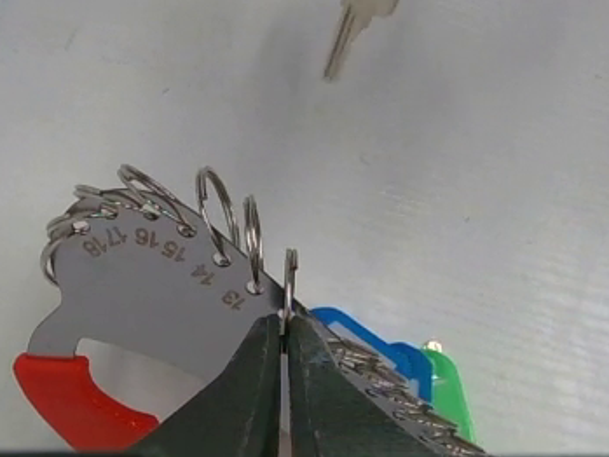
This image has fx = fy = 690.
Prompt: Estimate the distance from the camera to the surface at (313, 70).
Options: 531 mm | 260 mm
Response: 260 mm

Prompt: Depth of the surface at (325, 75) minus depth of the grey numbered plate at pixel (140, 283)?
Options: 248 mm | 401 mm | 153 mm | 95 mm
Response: 95 mm

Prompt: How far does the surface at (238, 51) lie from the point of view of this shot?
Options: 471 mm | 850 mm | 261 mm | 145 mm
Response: 261 mm

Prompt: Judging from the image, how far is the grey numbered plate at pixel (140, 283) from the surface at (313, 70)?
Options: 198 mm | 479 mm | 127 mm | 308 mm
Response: 127 mm

